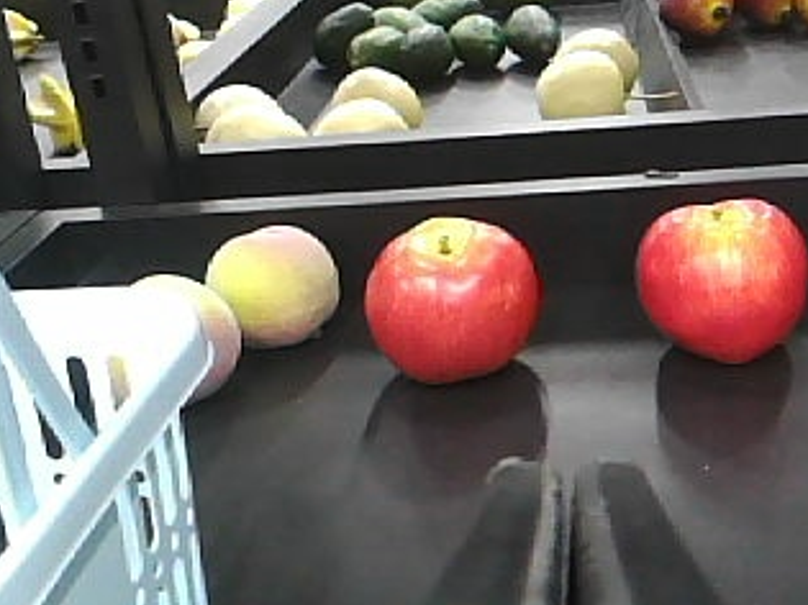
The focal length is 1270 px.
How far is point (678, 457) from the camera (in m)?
0.646
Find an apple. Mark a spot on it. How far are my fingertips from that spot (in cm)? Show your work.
Where the fingertips would meet: pixel (563, 556), depth: about 12.0 cm
Apple: pixel (452, 290), depth: about 69.6 cm
Forward = object depth - fingertip depth = 69.6 - 12.0 = 57.6 cm
Right of the fingertips: about -6.0 cm
Down from the fingertips: about -0.2 cm
Straight-line distance = sqrt(forward^2 + right^2 + down^2) = sqrt(57.6^2 + (-6.0)^2 + (-0.2)^2) = 57.9 cm
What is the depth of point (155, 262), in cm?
85.2
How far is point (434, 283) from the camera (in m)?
0.698
